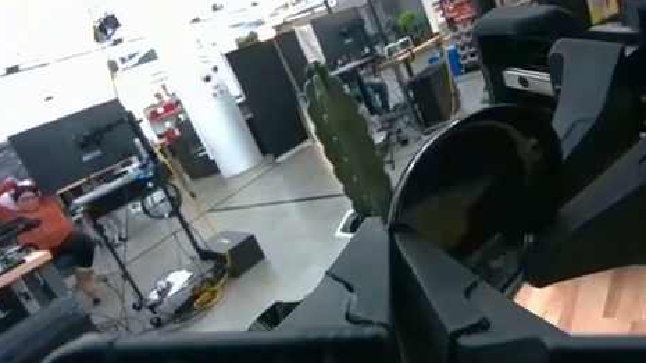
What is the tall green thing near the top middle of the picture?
A cactus

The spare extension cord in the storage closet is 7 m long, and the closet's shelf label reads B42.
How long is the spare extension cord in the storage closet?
7 m

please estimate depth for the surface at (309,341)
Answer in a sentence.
I'd estimate 0.04 m.

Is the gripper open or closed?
It looks at least partly open, with its jaws apart.

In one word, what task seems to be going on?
Grasping

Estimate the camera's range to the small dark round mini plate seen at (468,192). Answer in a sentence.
It's about 0.12 m away.

